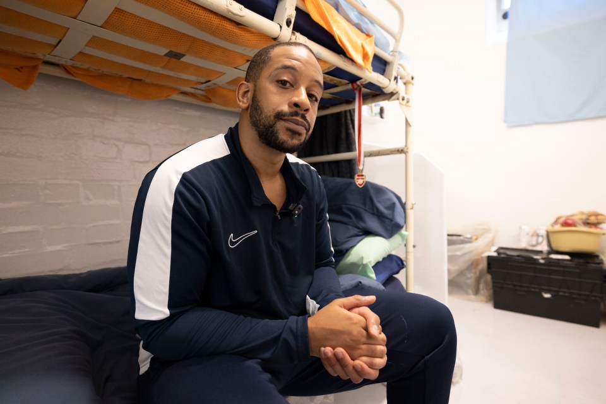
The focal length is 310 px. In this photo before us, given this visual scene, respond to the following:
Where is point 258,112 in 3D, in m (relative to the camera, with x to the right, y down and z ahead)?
(-0.12, -0.25, 0.86)

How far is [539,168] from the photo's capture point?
8.50ft

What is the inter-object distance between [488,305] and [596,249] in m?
0.78

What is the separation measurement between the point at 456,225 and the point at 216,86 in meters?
2.52

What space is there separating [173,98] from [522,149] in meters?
2.76

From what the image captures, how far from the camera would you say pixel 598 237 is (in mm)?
2084

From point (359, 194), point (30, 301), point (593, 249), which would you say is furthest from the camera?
point (593, 249)

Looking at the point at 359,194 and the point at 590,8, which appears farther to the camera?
the point at 590,8

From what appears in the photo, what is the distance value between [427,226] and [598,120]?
1759 millimetres

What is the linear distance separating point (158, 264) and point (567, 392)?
169cm

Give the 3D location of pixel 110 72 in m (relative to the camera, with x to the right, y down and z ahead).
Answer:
(-0.78, -0.52, 1.26)

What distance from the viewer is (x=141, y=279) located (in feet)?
2.14

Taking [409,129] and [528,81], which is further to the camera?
[528,81]

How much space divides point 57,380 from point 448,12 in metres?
3.74

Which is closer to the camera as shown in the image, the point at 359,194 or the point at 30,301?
the point at 30,301

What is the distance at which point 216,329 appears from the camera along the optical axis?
67 centimetres

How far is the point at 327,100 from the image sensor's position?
1.89m

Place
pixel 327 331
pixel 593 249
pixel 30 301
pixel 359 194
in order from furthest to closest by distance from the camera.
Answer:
pixel 593 249 > pixel 359 194 > pixel 30 301 > pixel 327 331

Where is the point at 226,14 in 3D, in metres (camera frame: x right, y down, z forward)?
(-0.21, -0.50, 0.84)

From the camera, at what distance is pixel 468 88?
114 inches

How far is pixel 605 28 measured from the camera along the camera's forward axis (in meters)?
2.29

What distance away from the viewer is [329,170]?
200 centimetres

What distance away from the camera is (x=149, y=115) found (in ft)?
5.27
